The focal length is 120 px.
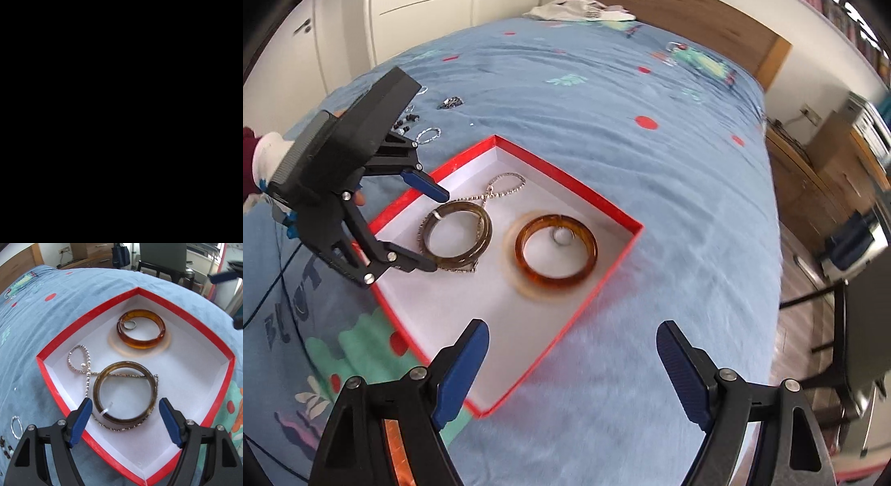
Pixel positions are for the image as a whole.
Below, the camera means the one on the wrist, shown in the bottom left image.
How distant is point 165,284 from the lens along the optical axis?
256 mm

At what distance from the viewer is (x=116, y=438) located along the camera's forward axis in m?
0.111

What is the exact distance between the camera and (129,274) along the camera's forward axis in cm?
30.3

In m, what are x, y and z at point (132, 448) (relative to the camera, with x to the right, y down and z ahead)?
(0.012, 0.096, 0.105)

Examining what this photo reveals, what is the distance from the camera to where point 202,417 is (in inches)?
3.93

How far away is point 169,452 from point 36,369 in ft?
0.726

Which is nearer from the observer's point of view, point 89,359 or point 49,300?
point 89,359

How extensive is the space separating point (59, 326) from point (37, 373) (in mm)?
100

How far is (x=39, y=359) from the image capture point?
123 millimetres

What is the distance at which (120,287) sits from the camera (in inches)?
9.38

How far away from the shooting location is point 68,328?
140 millimetres

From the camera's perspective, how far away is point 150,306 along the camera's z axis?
182 millimetres

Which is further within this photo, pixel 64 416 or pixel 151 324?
pixel 151 324

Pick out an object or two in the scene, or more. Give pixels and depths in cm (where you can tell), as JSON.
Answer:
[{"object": "red box", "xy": [90, 317], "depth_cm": 15.6}, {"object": "chain", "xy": [82, 362]}]

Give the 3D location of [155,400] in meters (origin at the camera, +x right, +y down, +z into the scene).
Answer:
(0.040, 0.041, 0.123)

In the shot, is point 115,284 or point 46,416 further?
point 115,284

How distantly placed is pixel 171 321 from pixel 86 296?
0.658 ft

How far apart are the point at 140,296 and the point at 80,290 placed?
183mm
